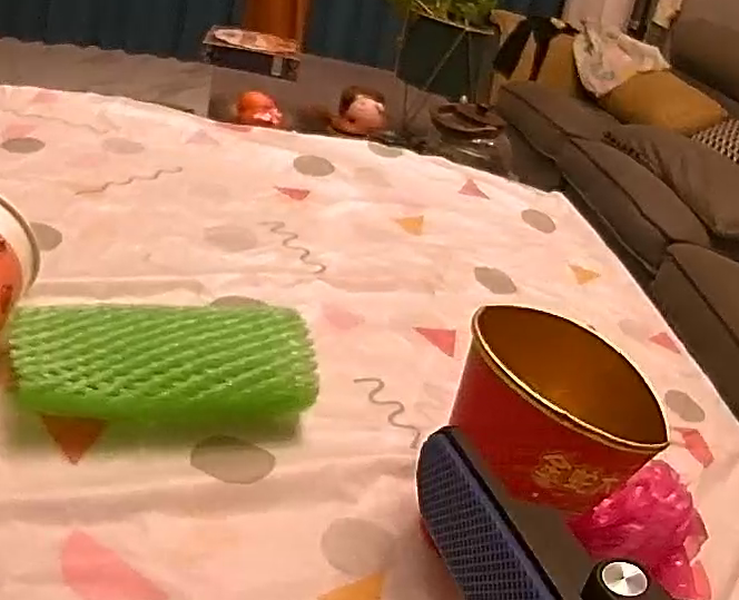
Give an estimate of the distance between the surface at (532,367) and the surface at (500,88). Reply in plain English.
It comes to 2.493m.
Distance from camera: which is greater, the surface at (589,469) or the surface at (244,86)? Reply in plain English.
The surface at (244,86) lies farther out.
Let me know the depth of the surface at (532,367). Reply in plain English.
About 0.247m from the camera.
